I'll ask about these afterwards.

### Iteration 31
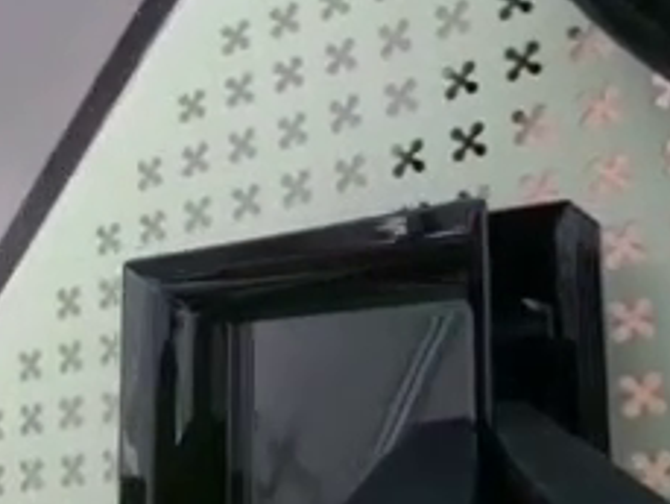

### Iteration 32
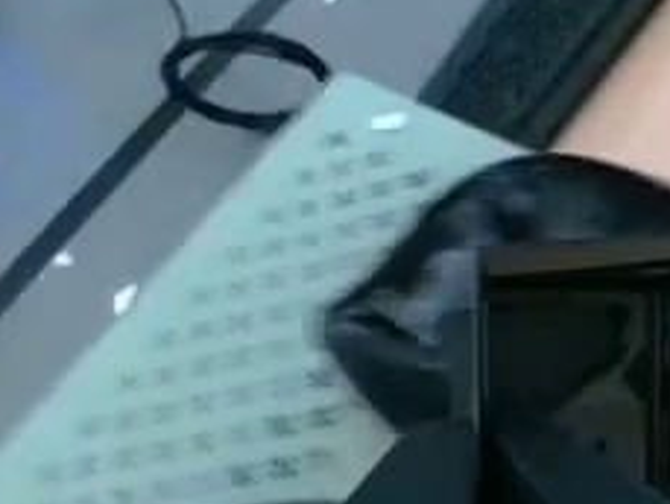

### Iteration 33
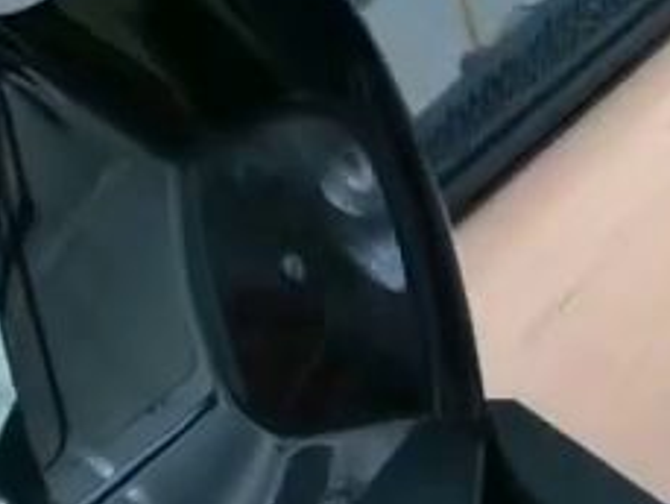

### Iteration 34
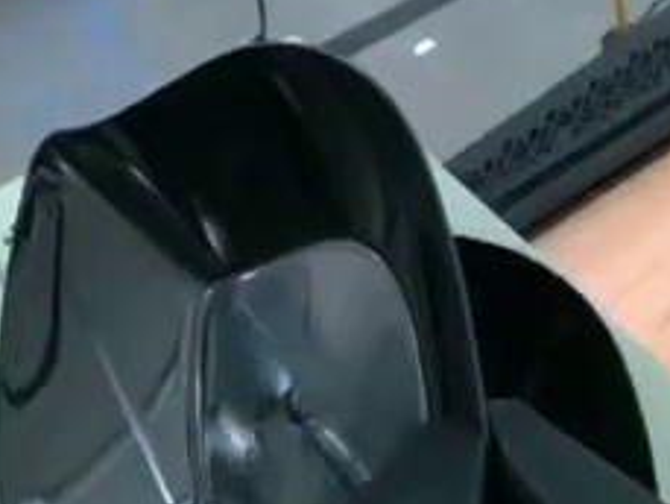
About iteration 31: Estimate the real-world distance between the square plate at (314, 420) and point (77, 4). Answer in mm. Roughly 1768 mm in a straight line.
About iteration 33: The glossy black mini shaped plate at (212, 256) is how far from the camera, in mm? Looks like 136 mm.
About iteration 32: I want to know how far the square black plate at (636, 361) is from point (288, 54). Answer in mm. Somewhere around 1471 mm.
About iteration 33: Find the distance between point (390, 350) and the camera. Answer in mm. About 118 mm.
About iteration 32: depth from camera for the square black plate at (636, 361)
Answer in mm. Close to 117 mm.
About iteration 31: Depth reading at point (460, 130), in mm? Depth: 158 mm.
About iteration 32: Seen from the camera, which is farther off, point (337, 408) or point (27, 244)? That's point (27, 244).
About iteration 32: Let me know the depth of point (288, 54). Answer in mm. I'd estimate 1546 mm.
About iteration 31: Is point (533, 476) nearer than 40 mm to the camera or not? No
